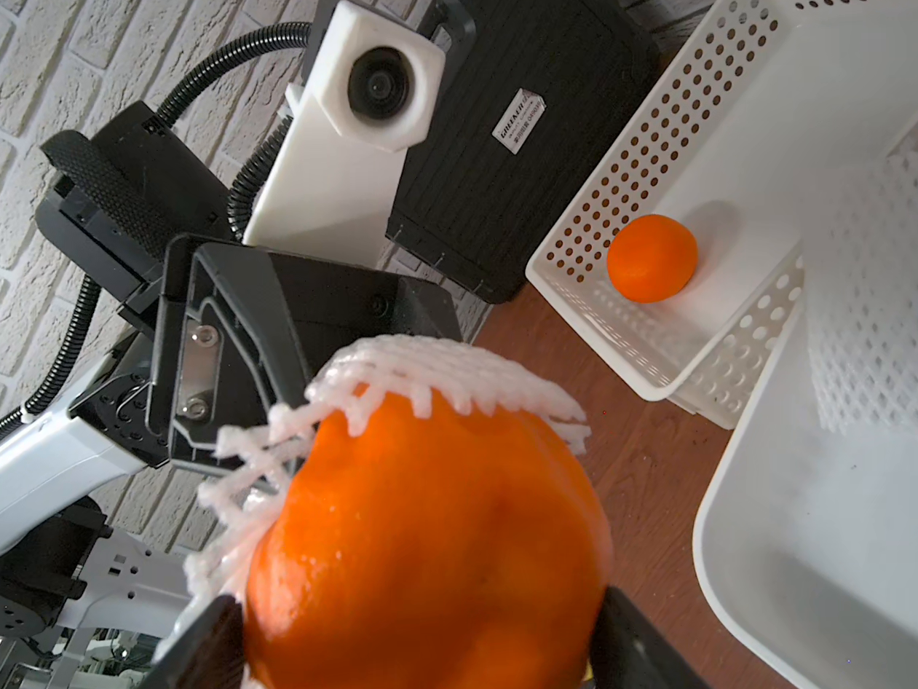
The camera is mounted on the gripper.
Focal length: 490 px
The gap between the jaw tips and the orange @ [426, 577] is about 24 mm.
